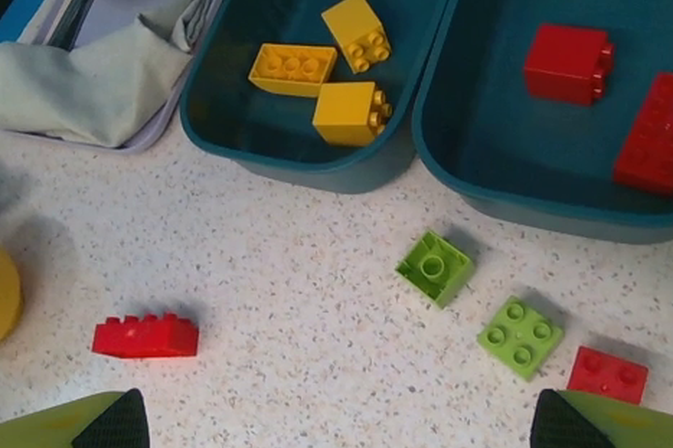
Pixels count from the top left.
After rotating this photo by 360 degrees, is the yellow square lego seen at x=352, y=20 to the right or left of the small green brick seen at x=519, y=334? Left
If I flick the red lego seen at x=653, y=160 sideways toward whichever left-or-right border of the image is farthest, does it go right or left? Left
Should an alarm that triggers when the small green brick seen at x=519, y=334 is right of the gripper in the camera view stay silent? No
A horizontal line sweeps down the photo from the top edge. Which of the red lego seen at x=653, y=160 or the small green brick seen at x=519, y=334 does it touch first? The red lego
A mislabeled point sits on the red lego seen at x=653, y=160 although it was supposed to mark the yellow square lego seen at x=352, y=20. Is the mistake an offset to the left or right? Right
